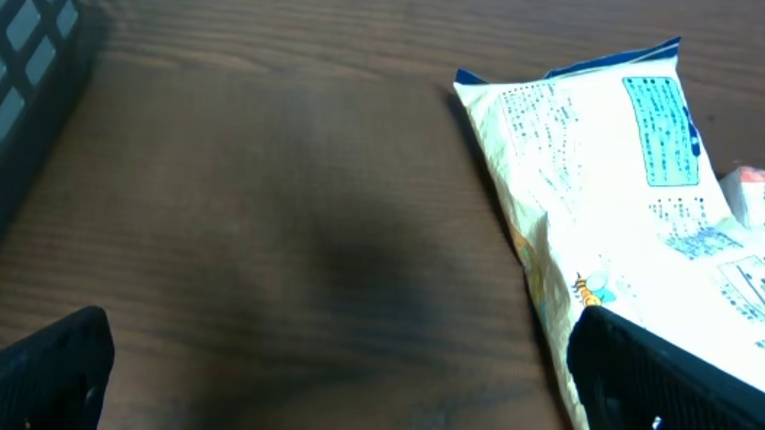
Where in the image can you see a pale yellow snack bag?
(606, 184)
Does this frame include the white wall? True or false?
False
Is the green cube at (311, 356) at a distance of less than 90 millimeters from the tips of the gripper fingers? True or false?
Green cube not visible
